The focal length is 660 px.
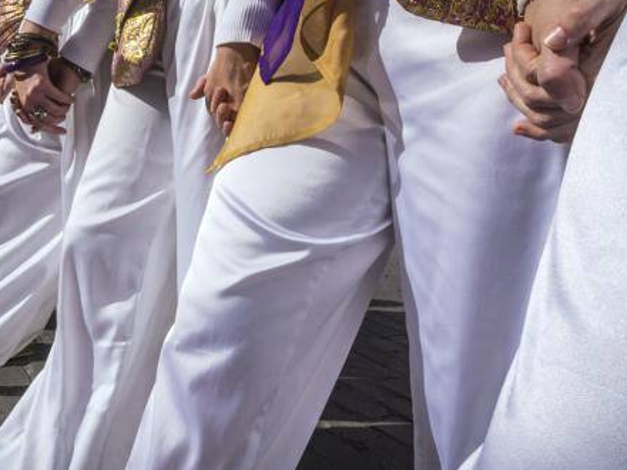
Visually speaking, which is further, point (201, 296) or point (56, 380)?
point (56, 380)

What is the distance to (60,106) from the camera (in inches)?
70.0

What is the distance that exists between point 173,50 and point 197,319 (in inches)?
30.0

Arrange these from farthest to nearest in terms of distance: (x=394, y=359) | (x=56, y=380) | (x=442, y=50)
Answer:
(x=394, y=359)
(x=56, y=380)
(x=442, y=50)

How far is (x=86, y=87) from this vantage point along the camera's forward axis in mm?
1920

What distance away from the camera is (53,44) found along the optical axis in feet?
5.78

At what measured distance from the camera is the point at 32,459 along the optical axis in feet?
5.08

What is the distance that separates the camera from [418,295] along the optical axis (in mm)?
1202

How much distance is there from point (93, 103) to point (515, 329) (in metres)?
1.40

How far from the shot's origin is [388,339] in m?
3.99

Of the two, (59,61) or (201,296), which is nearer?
(201,296)

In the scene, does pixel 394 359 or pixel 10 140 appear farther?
pixel 394 359

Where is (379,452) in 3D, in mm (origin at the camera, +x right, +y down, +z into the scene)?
(229, 777, 2471)

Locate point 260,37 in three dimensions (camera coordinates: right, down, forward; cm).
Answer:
(-11, -41, 134)

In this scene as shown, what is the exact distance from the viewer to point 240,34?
1336 mm

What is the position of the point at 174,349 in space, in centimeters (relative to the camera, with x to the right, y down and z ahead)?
(-25, 20, 117)

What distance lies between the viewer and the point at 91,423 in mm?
1520

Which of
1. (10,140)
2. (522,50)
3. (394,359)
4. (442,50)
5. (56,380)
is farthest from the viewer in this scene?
(394,359)

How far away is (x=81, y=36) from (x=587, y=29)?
1411mm

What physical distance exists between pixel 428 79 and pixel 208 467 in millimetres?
770

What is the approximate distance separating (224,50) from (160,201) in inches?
17.7

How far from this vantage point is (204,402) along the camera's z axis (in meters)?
1.14

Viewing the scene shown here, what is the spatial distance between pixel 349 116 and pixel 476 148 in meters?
0.26
